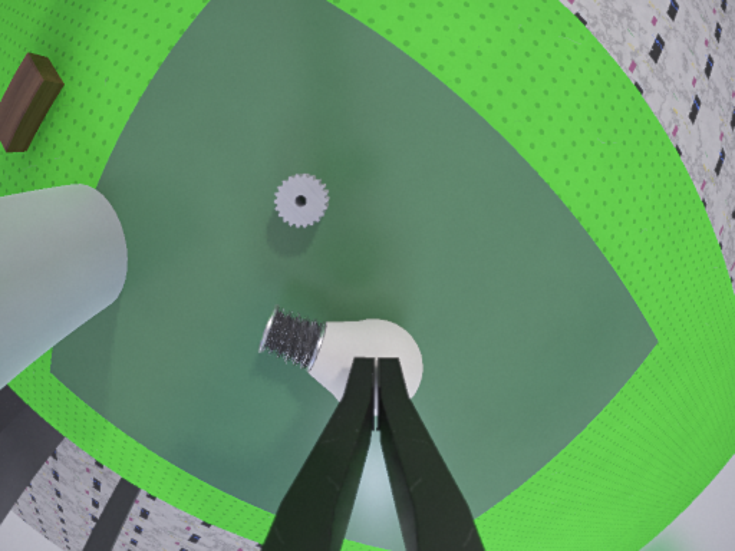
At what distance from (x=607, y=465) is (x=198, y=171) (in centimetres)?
44.9

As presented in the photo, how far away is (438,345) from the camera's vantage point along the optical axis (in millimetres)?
189

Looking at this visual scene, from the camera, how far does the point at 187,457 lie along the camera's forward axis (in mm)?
209

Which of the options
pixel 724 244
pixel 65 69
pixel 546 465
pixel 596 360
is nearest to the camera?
pixel 65 69

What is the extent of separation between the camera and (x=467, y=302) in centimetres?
18.2

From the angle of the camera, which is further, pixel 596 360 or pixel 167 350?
pixel 596 360

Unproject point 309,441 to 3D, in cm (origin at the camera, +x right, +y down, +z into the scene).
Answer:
(-3.9, 11.2, 20.6)

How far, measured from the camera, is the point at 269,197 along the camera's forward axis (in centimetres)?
15.8

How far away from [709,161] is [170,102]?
69.75 inches

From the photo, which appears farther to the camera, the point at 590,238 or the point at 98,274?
the point at 590,238

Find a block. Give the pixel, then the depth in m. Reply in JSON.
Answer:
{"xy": [33, 105], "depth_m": 0.110}

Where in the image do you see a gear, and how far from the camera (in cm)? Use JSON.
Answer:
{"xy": [312, 195], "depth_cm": 14.3}

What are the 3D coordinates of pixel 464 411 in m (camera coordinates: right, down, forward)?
(0.065, 0.091, 0.207)

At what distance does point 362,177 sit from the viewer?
0.518 ft

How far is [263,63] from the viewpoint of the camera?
0.137 m

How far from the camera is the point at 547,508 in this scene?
0.271 metres

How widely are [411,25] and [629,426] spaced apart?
384mm

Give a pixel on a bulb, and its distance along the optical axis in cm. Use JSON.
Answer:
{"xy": [339, 347], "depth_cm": 14.4}

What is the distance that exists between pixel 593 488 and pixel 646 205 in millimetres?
319

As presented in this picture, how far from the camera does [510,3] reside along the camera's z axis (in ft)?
0.433

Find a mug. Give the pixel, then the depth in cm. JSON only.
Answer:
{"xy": [55, 269], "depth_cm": 10.1}
